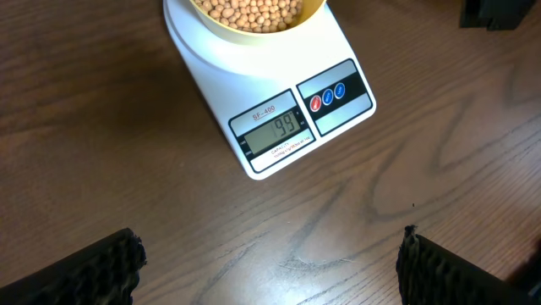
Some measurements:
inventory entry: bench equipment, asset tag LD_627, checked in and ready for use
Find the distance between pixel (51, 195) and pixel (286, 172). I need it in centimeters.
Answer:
20.5
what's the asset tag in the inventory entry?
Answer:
the asset tag is LD_627.
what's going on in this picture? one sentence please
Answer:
a white digital kitchen scale with a yellow container of small round tan beans or chickpeas on it sits on a brown wood-grain surface, with black gripper parts at the edges.
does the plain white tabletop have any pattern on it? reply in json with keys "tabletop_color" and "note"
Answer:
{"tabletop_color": "brown", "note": "the tabletop isn't plain white, it's brown with a wood grain pattern"}
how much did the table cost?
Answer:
the photo can't tell you what the table cost.
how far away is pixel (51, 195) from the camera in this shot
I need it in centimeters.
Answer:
22.8
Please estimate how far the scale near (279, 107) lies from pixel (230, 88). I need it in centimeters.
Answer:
4.7
